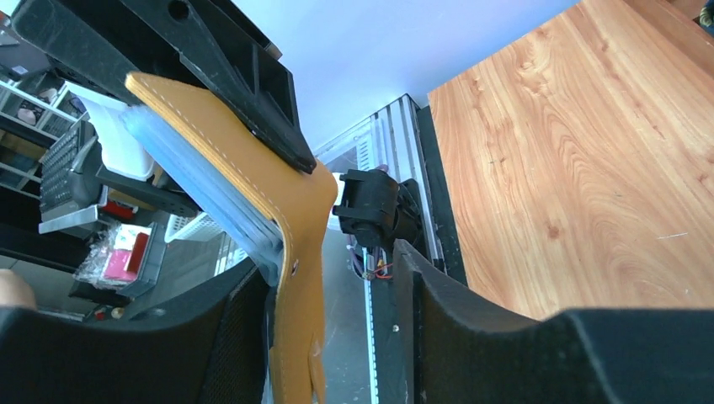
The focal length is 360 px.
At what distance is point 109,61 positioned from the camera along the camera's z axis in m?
0.14

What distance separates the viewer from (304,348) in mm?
120

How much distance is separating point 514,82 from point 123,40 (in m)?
0.55

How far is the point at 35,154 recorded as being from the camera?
3715 millimetres

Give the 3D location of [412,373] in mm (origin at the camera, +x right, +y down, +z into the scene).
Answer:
(16, 47, 99)

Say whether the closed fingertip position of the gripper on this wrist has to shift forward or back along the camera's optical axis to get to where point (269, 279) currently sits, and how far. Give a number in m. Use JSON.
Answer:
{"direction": "back", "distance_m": 0.041}

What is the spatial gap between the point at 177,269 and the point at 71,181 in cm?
276.7

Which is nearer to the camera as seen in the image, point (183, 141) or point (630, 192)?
point (183, 141)

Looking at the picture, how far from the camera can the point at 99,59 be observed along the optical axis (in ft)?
0.47

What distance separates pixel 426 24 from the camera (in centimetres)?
59.9

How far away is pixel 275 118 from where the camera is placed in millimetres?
162

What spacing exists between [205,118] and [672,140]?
0.47 m

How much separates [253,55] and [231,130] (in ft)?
0.23

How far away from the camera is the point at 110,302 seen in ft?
11.43

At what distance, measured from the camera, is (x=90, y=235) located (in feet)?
13.12

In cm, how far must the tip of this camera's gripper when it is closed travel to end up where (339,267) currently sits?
47.8

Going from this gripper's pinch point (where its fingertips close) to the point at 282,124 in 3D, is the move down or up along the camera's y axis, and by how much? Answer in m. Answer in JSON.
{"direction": "up", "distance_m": 0.055}

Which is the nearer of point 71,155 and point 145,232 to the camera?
point 71,155

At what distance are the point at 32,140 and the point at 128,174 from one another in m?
4.29

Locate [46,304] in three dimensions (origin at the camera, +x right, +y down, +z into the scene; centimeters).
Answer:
(-301.0, 102.4, 351.7)

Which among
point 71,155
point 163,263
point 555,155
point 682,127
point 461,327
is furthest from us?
point 163,263

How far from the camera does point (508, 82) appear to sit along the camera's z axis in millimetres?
561

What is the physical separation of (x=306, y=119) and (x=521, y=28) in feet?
1.41

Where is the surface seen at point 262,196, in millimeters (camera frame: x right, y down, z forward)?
(-26, -1, 102)

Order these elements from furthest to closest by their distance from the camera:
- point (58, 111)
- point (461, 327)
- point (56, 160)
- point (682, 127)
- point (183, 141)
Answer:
point (58, 111), point (56, 160), point (682, 127), point (183, 141), point (461, 327)

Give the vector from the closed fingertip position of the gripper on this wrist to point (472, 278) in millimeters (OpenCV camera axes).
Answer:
(157, 80, 310)

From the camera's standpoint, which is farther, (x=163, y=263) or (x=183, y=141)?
(x=163, y=263)
